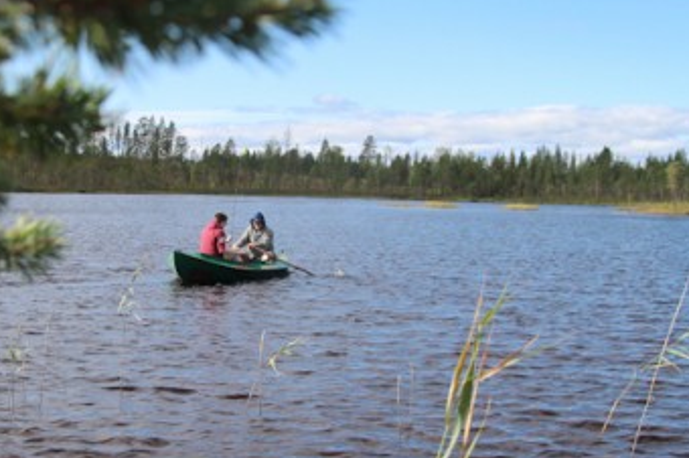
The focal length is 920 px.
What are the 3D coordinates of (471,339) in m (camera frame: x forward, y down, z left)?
(4.19, 0.49, -0.56)

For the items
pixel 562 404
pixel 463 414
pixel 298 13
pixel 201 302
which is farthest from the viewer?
pixel 201 302

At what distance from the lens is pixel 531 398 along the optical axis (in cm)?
1312

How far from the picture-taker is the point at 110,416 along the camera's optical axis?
1064 cm

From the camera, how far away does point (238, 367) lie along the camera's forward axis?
14.0 meters

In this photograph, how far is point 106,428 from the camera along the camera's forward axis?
1012 cm

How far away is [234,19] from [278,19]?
0.29 feet

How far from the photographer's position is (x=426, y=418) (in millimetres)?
11592

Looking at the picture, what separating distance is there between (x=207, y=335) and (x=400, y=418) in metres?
6.29

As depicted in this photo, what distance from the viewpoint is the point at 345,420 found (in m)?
11.2

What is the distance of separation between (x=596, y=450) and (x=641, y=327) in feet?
35.0

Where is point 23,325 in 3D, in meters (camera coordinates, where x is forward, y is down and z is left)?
(16.57, 1.78, 5.92)

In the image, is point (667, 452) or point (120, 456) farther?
point (667, 452)

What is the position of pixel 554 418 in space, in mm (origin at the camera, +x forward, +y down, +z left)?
(12012, 2392, -2622)

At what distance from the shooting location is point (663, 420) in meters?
12.4

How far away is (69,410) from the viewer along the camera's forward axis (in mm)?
10824

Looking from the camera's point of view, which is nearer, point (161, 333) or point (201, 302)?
point (161, 333)

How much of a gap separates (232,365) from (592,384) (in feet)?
17.8

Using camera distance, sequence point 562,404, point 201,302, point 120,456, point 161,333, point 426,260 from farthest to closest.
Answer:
point 426,260, point 201,302, point 161,333, point 562,404, point 120,456

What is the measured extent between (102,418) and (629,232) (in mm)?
69950

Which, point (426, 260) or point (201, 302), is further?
point (426, 260)

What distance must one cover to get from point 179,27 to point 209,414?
972 centimetres

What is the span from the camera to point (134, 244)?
38232 millimetres
